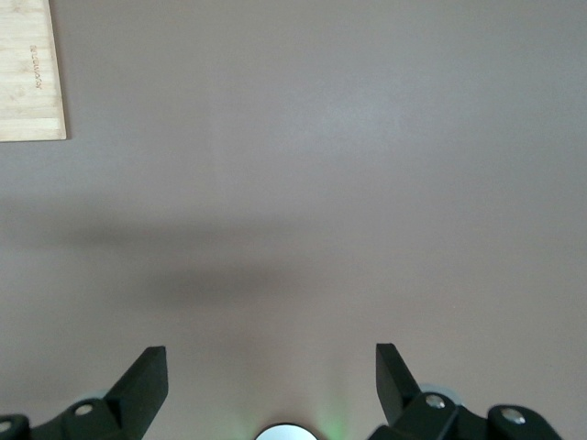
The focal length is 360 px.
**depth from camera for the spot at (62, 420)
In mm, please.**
98 millimeters

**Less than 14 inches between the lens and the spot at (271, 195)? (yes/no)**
no

